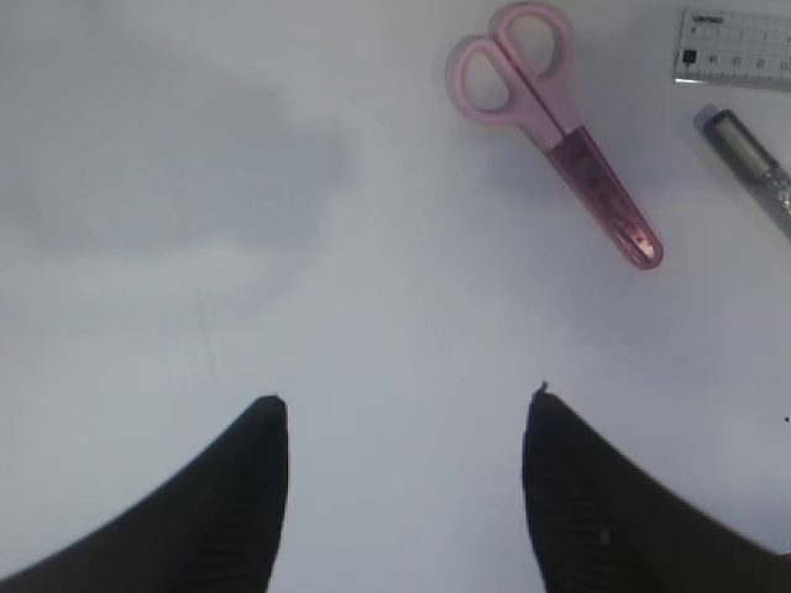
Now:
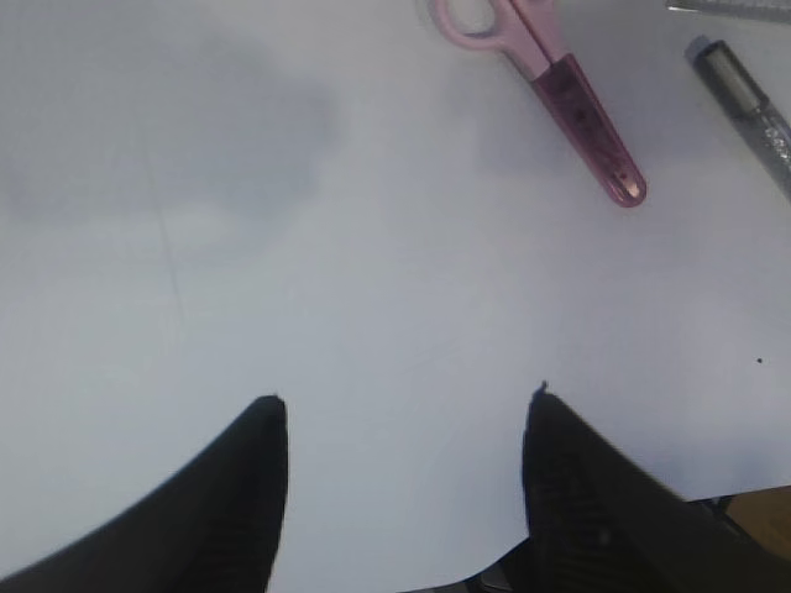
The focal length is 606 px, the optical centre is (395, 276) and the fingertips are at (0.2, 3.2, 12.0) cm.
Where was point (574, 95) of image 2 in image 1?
[587, 165]
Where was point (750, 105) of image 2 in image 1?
[761, 170]
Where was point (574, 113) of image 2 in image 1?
[588, 181]
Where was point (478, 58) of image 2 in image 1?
[493, 132]
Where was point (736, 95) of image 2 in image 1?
[745, 161]
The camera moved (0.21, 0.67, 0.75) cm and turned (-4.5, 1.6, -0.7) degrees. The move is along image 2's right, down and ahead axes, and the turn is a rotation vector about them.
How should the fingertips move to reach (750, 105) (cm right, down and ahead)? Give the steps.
Same point in image 1: (761, 170)
Lens distortion: small
Without the rotation = (761, 170) rotated by (4.5, -1.6, 0.7) degrees = (746, 127)
Disparity in y = 127 − 105 = 22 px
Pixels from centre = 127 − 276 = -149 px
Depth = (focal length × move down − pixels from centre × move ahead) ÷ disparity = (606 × 0.67 − (-149) × 0.75) ÷ 22 = (406.02 − (-111.75)) ÷ 22 = 517.77 ÷ 22 = 23.5 cm
Right of the camera ≈ 13.6 cm
Down from the camera ≈ -6.6 cm
From the fingertips = (right, down, depth) − fingertips = (13.6, -6.6, 23.5) − (0.2, 3.2, 12.0) = (13.4, -9.8, 11.5) cm
Between the fingers? no
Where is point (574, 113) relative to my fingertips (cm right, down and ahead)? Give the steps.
Same point in image 1: (588, 181)
Lens distortion: small
Without the rotation = (588, 181) rotated by (4.5, -1.6, 0.7) degrees = (574, 135)
Disparity in y = 135 − 113 = 22 px
Pixels from centre = 135 − 276 = -141 px
Depth = (focal length × move down − pixels from centre × move ahead) ÷ disparity = (606 × 0.67 − (-141) × 0.75) ÷ 22 = (406.02 − (-105.75)) ÷ 22 = 511.77 ÷ 22 = 23.3 cm
Right of the camera = (x − centre x) × depth ÷ focal length = (574 − 395) × 23.3 ÷ 606 = 6.9 cm
Down from the camera = (y − centre y) × depth ÷ focal length = (113 − 276) × 23.3 ÷ 606 = -6.3 cm
From the fingertips = (right, down, depth) − fingertips = (6.9, -6.3, 23.3) − (0.2, 3.2, 12.0) = (6.7, -9.5, 11.3) cm
Between the fingers? no
